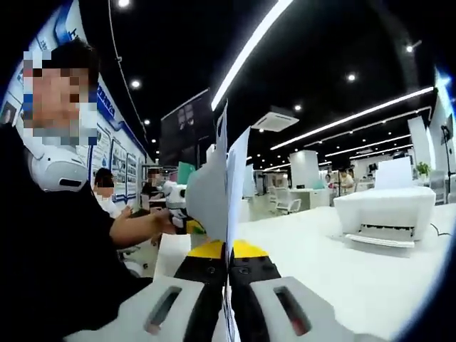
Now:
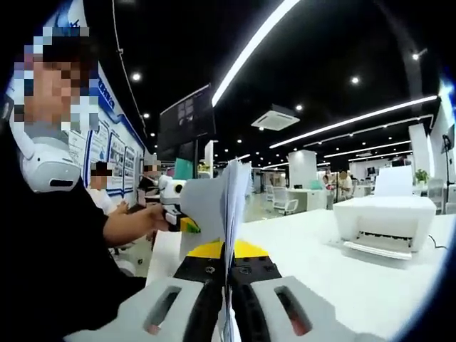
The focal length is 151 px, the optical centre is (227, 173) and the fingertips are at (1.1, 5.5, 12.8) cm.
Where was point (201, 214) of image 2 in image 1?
[204, 216]
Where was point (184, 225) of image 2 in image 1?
[191, 228]
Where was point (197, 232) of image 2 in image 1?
[203, 234]
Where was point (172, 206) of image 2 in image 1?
[178, 210]
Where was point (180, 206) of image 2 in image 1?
[186, 210]
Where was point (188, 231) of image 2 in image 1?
[194, 233]
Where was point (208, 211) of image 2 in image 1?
[211, 212]
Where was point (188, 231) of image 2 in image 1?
[194, 234]
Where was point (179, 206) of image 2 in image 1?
[185, 210]
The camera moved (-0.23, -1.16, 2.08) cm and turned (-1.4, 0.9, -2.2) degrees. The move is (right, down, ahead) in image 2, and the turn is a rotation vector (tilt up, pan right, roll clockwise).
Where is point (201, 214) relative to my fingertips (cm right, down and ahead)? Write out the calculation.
Match in image 1: (204, 216)
Lens distortion: small
Corrected for the turn = (204, 216) rotated by (1.4, -0.9, 2.2) degrees = (200, 211)
Disparity in y = 211 - 214 = -3 px, too small to triangulate
Depth by eye ≈ 27.5 cm
Right of the camera ≈ -4.9 cm
Down from the camera ≈ 7.8 cm
From the fingertips = (right, down, depth) - fingertips = (-4.9, 7.8, 27.5) - (1.1, 5.5, 12.8) = (-6.0, 2.3, 14.7) cm
Between the fingers? no
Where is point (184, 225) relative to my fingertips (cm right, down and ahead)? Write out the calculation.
Match in image 1: (191, 228)
Lens distortion: small
Corrected for the turn = (191, 228) rotated by (1.4, -0.9, 2.2) degrees = (187, 223)
Disparity in x = 187 - 184 = 3 px, too small to triangulate
Depth by eye ≈ 28.5 cm
Right of the camera ≈ -8.6 cm
Down from the camera ≈ 10.6 cm
From the fingertips = (right, down, depth) - fingertips = (-8.6, 10.6, 28.5) - (1.1, 5.5, 12.8) = (-9.7, 5.1, 15.7) cm
Between the fingers? no
